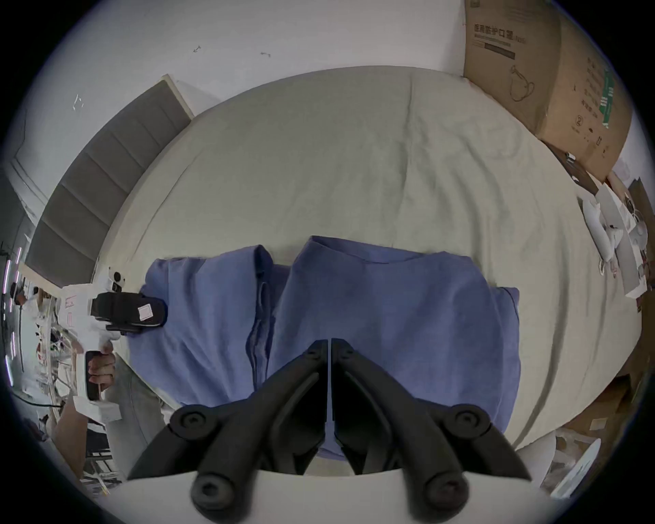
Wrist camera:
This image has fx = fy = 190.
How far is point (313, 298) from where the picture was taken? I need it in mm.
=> Measured from the camera, point (313, 298) is 167 mm away.
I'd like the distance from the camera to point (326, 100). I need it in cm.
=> Relative to the camera, point (326, 100) sits at a depth of 36.1 cm.
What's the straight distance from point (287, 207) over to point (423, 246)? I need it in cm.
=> Between point (287, 207) and point (423, 246), the distance is 15.6 cm.
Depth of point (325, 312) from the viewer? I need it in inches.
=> Point (325, 312) appears at a camera distance of 6.4 in.
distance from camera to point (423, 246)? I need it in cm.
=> The distance between the lens and point (423, 246) is 17.0 cm.
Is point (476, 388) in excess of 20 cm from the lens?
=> no
